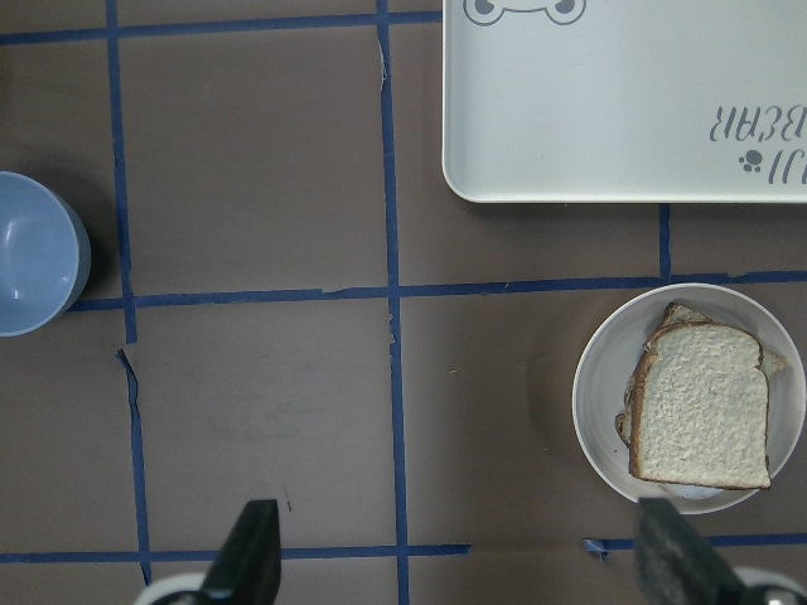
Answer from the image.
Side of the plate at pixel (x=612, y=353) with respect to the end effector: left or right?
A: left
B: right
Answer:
B
